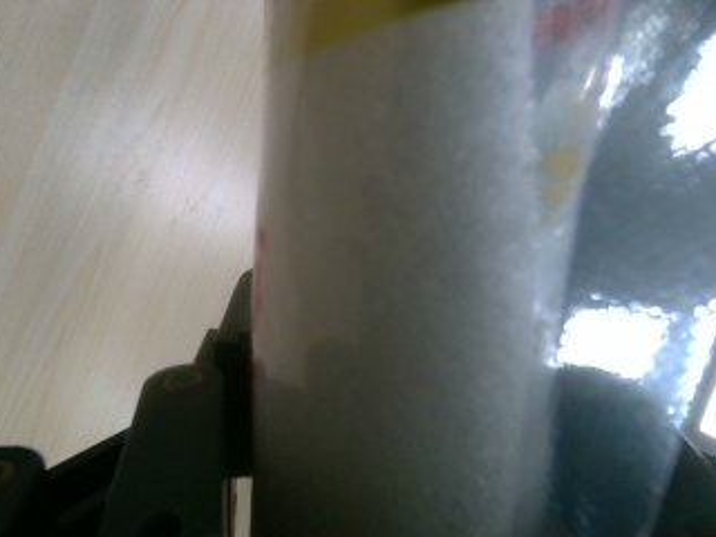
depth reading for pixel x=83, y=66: 21.1 centimeters
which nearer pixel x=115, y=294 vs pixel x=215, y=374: Pixel x=215, y=374
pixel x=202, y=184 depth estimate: 35.4 centimeters
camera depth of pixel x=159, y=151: 29.2 centimeters
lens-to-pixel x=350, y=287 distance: 6.1 centimeters
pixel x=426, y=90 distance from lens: 5.5 centimeters
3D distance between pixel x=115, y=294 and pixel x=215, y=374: 26.2 centimeters
